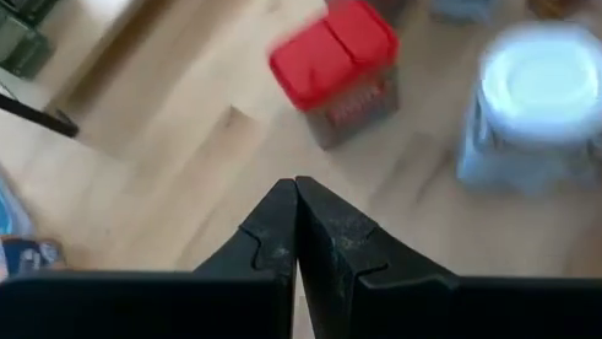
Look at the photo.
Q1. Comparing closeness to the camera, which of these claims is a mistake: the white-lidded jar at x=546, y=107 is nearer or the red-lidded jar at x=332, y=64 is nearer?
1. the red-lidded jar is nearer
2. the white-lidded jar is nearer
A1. 1. the red-lidded jar is nearer

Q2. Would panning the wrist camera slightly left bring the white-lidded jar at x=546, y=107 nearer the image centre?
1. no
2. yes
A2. 1. no

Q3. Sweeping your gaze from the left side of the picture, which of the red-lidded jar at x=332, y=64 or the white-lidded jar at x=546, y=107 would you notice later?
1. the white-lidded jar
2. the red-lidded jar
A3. 1. the white-lidded jar

